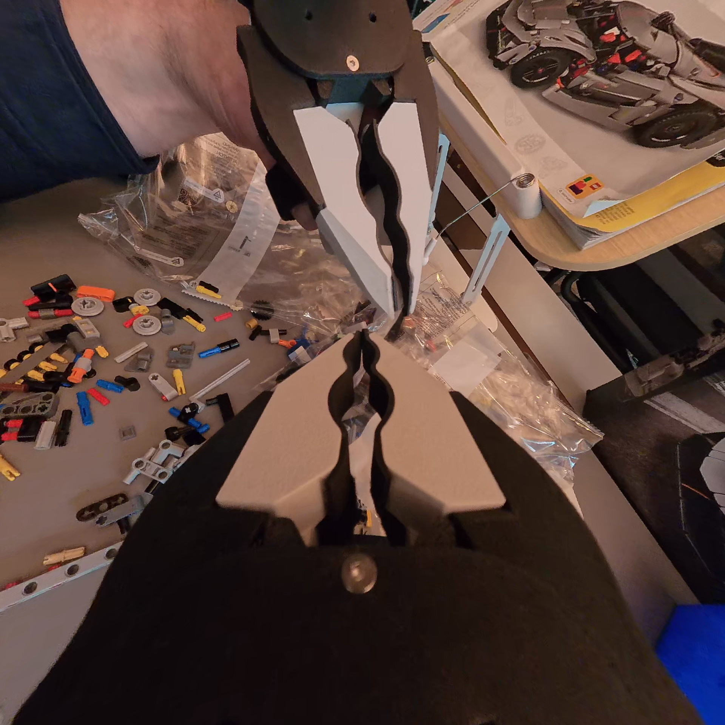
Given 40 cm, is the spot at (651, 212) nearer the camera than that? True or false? true
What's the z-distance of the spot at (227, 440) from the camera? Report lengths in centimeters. The depth is 7.8 cm.
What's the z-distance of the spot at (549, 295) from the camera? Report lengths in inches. 20.2 in or so.
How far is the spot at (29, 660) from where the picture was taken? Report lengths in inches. Around 5.7 in.
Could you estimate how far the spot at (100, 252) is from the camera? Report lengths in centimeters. It's 26.8 cm away.
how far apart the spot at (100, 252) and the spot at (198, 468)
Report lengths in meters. Looks like 0.301 m.
